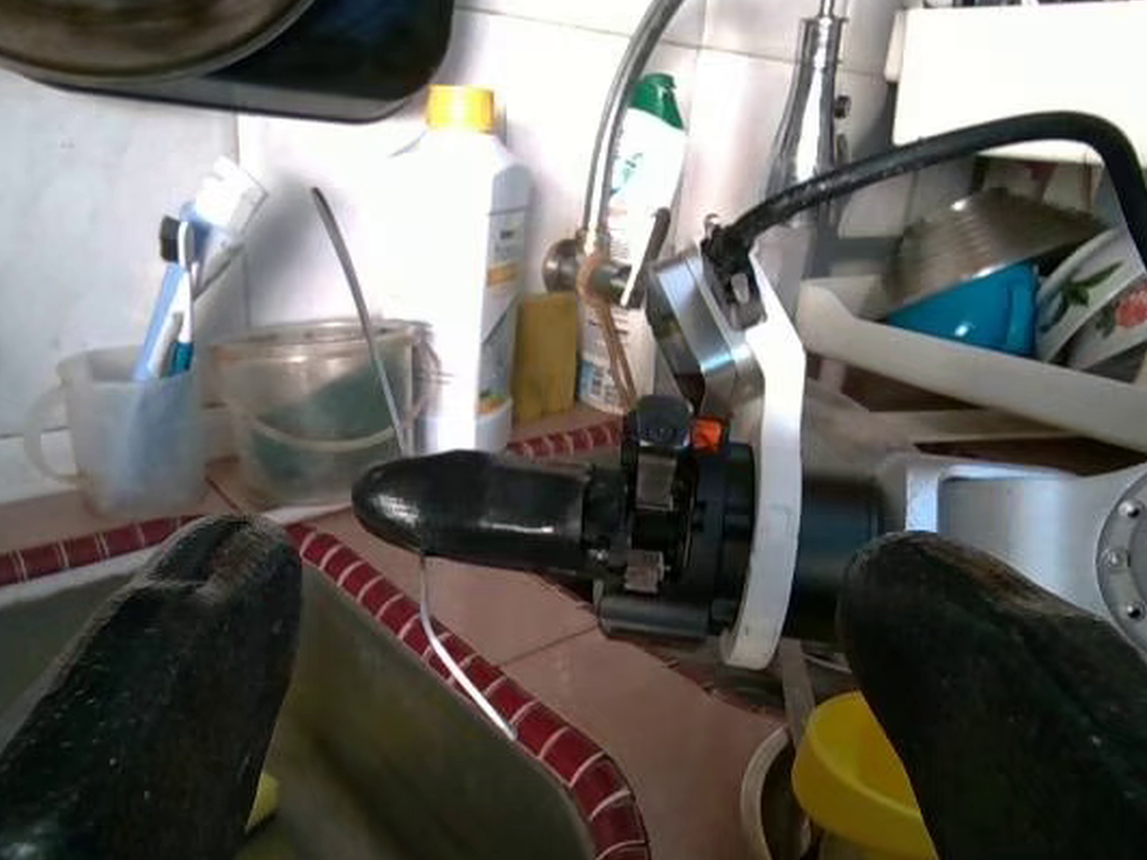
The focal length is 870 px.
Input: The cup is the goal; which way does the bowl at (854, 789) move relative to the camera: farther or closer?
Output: farther
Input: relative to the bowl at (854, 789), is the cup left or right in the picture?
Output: left
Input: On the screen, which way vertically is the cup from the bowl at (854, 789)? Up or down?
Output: up
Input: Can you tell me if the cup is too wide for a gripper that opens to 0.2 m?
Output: nope
